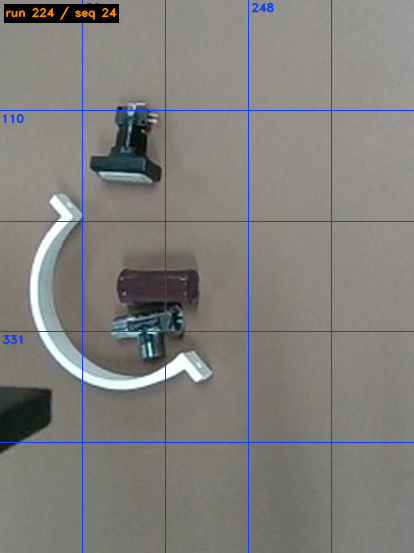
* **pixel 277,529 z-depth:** 607 millimetres
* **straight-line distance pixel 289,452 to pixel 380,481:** 75 millimetres
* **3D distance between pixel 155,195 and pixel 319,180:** 140 millimetres
